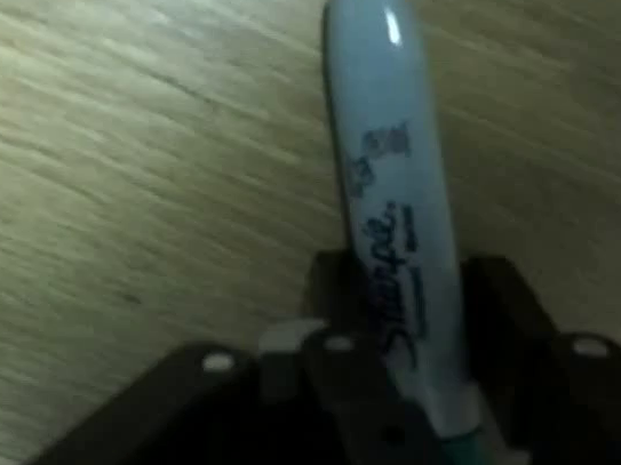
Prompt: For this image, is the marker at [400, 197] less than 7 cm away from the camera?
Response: Nope

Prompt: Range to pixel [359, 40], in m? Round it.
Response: ~0.16 m

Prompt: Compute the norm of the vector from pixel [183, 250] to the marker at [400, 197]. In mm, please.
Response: ~46 mm

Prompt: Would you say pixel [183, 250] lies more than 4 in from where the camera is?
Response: Yep

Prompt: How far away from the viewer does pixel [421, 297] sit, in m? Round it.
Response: ~0.16 m

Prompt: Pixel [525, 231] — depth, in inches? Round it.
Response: ~7 in

